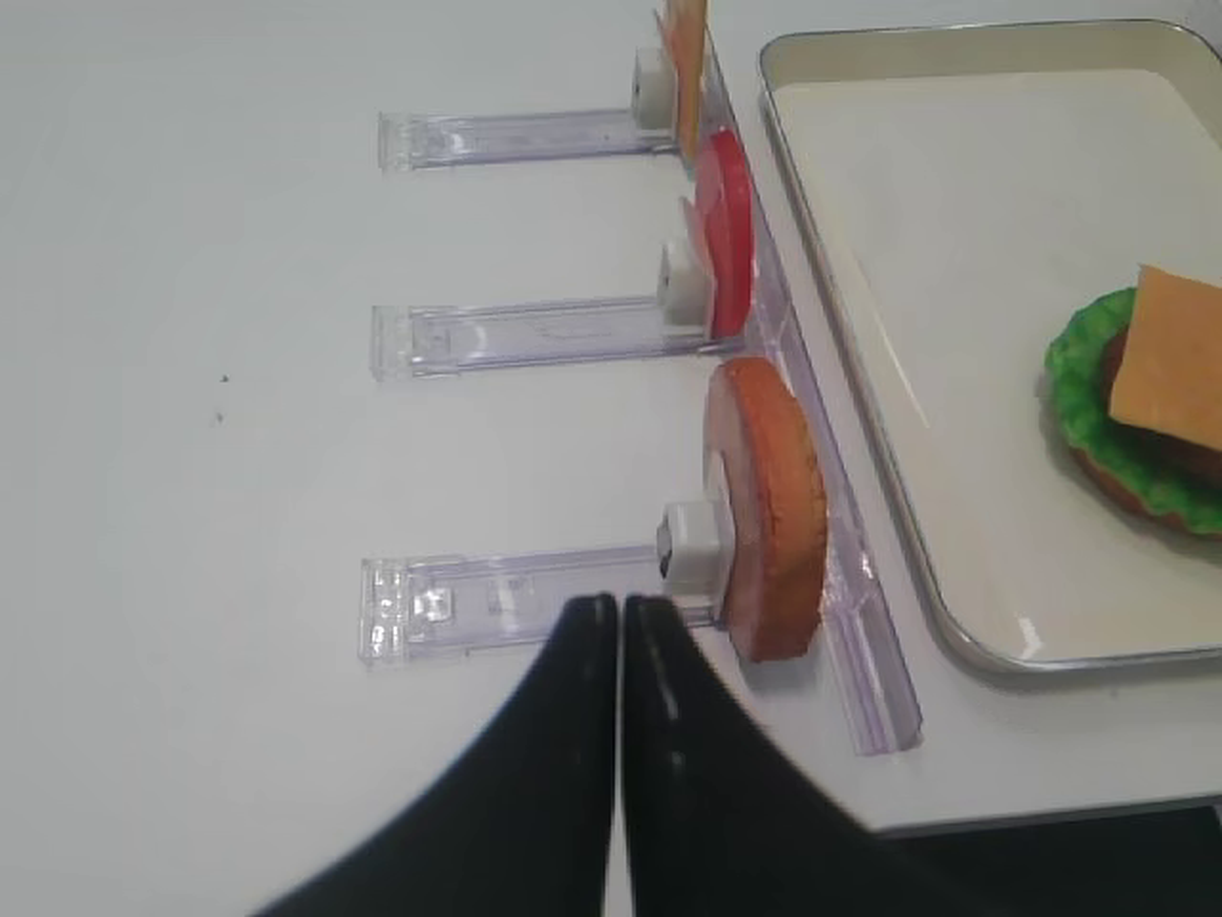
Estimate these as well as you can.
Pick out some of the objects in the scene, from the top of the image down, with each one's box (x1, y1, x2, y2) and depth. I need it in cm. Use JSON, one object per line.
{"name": "white tray", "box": [762, 21, 1222, 671], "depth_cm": 47.0}
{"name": "red toy tomato slice", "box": [695, 130, 754, 340], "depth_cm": 36.3}
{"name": "brown toy patty", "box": [705, 357, 829, 661], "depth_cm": 25.8}

